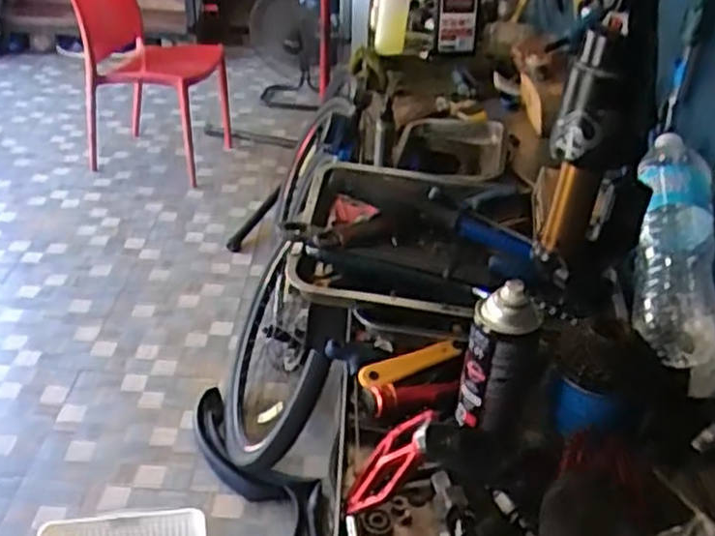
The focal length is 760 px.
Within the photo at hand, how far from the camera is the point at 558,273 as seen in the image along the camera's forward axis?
0.598 metres

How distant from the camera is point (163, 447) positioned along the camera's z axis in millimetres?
1934

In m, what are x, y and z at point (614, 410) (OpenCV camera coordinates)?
(0.258, 0.143, 0.773)

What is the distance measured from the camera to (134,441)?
1933mm

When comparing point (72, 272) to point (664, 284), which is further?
point (72, 272)

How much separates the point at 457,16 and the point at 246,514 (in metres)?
1.275

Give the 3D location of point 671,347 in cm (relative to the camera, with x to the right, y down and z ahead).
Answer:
(33.4, 8.5, 82.2)

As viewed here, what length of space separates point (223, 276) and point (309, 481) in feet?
3.047

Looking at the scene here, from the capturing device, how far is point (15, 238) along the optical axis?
2.653 metres

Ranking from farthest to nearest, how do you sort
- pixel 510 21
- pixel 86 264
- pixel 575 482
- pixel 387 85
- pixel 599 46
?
pixel 86 264 > pixel 510 21 > pixel 387 85 > pixel 575 482 > pixel 599 46

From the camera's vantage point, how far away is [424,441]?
66.3cm

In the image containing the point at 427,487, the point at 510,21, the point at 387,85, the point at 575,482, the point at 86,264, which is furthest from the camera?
the point at 86,264

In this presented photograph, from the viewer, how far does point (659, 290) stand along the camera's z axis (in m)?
0.836

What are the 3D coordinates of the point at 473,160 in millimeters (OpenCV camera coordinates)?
(214, -200, 1415)

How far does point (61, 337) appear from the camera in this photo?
88.09 inches

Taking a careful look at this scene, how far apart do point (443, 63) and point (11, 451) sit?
4.700 ft

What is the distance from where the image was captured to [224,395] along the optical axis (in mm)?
2121

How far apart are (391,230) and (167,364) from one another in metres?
1.352

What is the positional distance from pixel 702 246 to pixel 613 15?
0.508m

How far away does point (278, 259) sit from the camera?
2046 millimetres

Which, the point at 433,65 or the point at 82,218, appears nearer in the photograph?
the point at 433,65

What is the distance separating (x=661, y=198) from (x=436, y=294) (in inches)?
11.24

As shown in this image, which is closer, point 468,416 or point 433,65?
point 468,416
